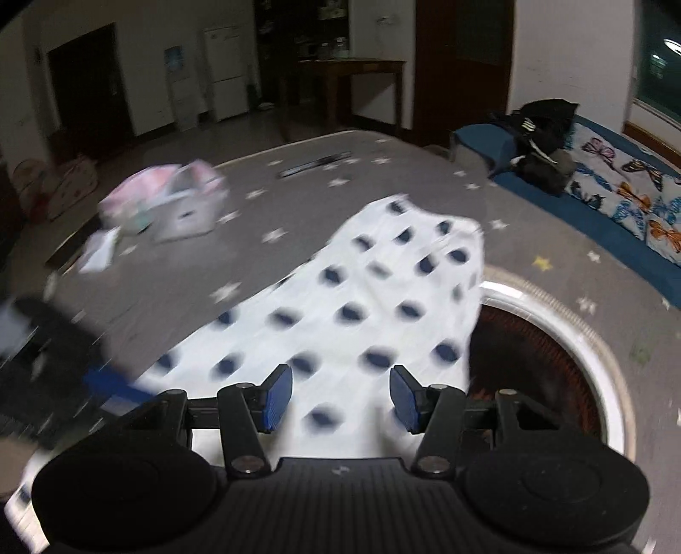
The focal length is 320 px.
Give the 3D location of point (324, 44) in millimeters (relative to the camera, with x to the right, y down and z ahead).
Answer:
(-166, -2416, 2350)

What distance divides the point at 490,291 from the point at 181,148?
396.6cm

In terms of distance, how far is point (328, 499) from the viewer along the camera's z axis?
48 millimetres

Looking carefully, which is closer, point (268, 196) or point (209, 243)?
point (209, 243)

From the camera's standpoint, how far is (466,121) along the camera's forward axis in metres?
2.177

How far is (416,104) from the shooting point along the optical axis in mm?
2444

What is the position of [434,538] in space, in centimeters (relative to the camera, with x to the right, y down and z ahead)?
(1.5, 3.9, 3.7)

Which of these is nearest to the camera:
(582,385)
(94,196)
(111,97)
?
(582,385)

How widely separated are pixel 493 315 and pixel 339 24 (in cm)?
375.8

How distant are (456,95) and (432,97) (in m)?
0.257

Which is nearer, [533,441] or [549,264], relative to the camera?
[533,441]

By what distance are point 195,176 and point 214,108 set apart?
462.5cm

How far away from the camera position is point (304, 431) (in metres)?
0.196

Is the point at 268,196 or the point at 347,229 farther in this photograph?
the point at 268,196

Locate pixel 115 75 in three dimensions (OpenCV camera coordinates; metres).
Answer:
(-3.273, -3.170, 2.808)

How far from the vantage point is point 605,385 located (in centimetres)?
20.9

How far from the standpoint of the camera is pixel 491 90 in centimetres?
181.8

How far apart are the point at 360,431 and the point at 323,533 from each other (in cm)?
16.5

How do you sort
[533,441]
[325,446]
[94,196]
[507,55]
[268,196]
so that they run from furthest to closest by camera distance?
1. [94,196]
2. [507,55]
3. [268,196]
4. [325,446]
5. [533,441]

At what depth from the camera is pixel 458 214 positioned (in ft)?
1.325

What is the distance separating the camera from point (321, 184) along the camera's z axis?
475 millimetres

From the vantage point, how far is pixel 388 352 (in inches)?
9.49

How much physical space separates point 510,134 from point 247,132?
3.052 meters
